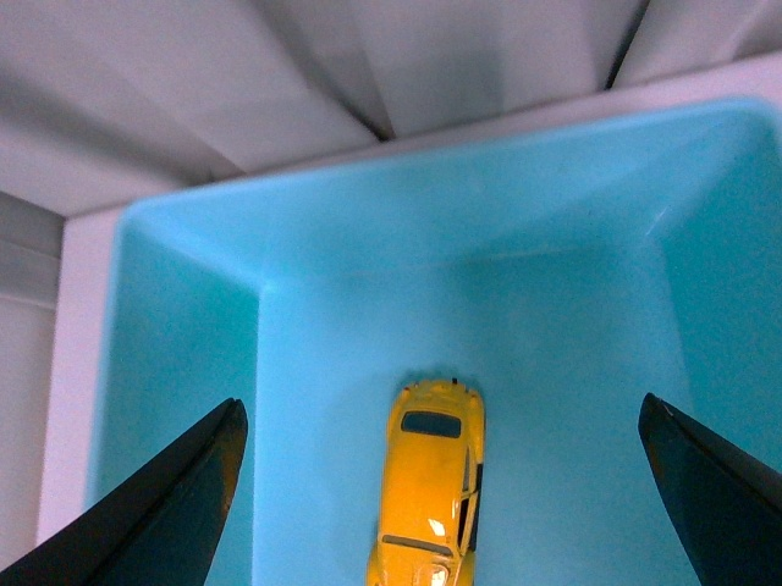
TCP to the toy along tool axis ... 55 millimeters
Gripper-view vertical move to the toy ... down
